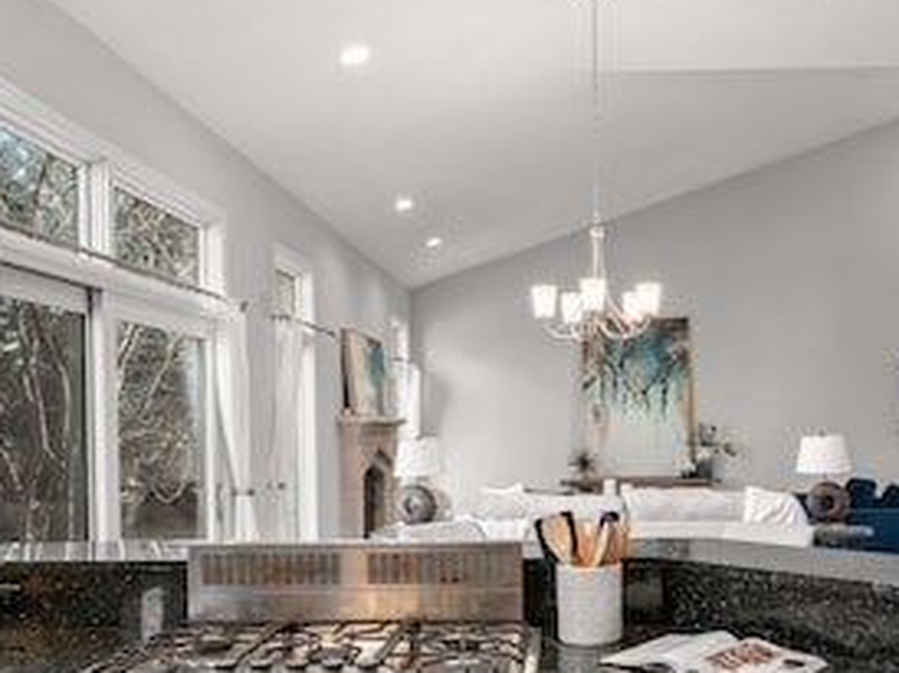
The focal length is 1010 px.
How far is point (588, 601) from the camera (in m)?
2.113
